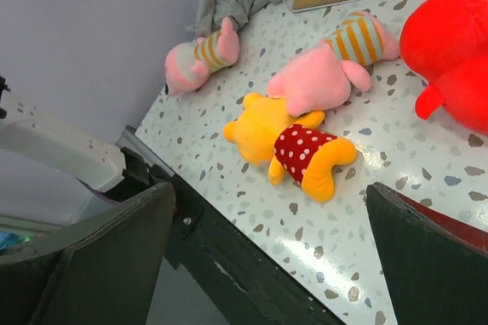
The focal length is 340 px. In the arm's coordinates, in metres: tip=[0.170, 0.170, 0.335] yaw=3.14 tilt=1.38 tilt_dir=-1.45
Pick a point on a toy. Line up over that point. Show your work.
Toy: pixel (455, 42)
Going straight down, the gripper lands at: (421, 266)
Error right in the image ≈ 0.098 m
Error up in the image ≈ 0.221 m
Image right, in the arm's axes = (cos(yaw), sin(yaw)) = (cos(3.14), sin(3.14)) = (-1.000, 0.002)
Image up, in the arm's axes = (-sin(yaw), cos(yaw)) = (-0.002, -1.000)
Move = error right * image right + error up * image up = 0.098 * (-1.000, 0.002) + 0.221 * (-0.002, -1.000) = (-0.098, -0.221) m
New position = tip + move = (0.170, 0.170) + (-0.098, -0.221) = (0.072, -0.051) m
Length of the move = sqrt((-0.098)^2 + (-0.221)^2) = 0.242 m
Lined up before the move (within 0.02 m)? 0.242 >= 0.02, so no
